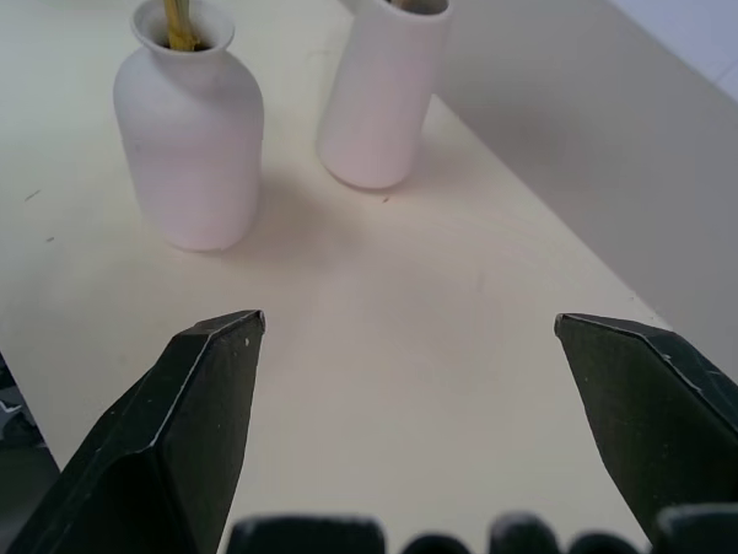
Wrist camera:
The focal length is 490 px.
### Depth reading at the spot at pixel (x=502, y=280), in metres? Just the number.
0.393

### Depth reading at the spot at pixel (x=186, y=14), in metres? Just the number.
0.215

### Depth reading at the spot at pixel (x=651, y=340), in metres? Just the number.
0.075

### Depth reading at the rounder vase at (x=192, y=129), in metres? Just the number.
0.246

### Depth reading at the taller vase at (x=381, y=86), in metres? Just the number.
0.338

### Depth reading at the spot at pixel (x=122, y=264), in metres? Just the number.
0.313

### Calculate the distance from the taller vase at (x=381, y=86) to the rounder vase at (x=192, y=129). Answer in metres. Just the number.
0.147

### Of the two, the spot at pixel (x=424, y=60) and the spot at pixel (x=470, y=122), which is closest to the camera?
spot at pixel (x=424, y=60)

